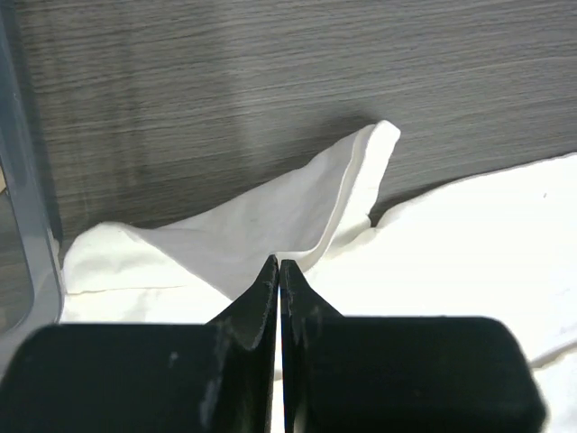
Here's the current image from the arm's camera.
**Question:** depth of the point at (x=295, y=317)
Answer in mm.
**Answer:** 81

**Question:** For this image, determine the depth of the point at (x=34, y=77). Answer in mm.
**Answer:** 208

**Question:** What's the spatial distance between the point at (x=34, y=77) and the point at (x=431, y=198)? Answer in mm.
**Answer:** 285

**Question:** how far is it the point at (x=326, y=182) to the point at (x=130, y=248)
Answer in mm.
**Answer:** 144

**Question:** What is the depth value of the point at (x=130, y=248)? Answer in mm.
**Answer:** 244

